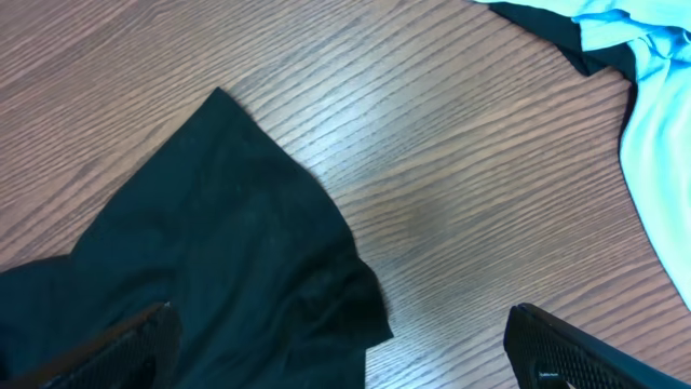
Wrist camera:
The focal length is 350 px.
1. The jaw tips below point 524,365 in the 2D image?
no
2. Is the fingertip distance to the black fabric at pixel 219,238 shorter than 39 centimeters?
yes
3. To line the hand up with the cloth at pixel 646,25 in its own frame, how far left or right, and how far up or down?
right 22.3 centimeters; up 7.7 centimeters
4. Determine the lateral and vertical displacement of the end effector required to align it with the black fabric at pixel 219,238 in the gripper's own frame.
left 10.9 centimeters; down 9.2 centimeters
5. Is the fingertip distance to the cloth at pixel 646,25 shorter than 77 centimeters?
yes
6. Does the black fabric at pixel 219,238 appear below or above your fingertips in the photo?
above
